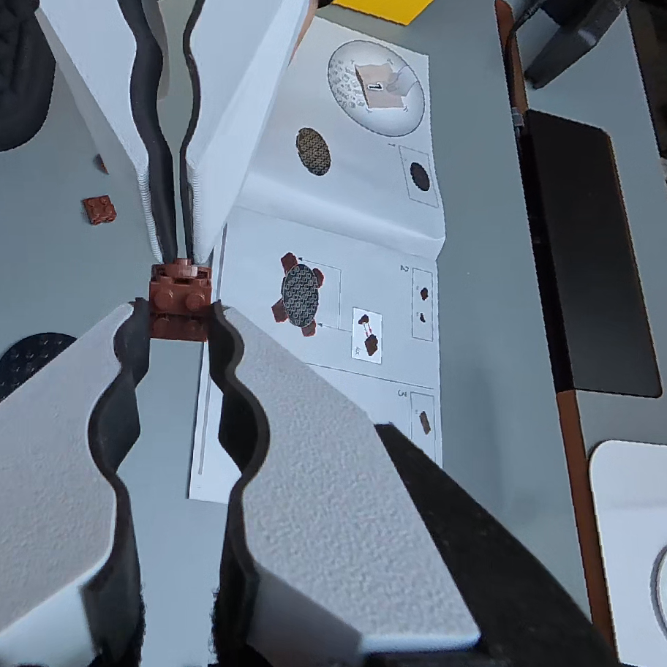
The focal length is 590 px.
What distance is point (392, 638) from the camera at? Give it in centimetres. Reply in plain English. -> The camera is separated from point (392, 638) by 6.6 centimetres.
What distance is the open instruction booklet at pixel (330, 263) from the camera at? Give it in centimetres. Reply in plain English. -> The camera is separated from the open instruction booklet at pixel (330, 263) by 42.6 centimetres.
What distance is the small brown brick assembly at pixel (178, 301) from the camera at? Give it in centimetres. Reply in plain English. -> The camera is separated from the small brown brick assembly at pixel (178, 301) by 14.1 centimetres.
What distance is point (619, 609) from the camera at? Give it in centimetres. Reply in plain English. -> The camera is separated from point (619, 609) by 46.3 centimetres.
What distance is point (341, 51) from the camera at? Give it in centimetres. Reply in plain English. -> The camera is separated from point (341, 51) by 49.4 centimetres.
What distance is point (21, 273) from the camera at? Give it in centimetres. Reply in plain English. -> The camera is separated from point (21, 273) by 30.9 centimetres.
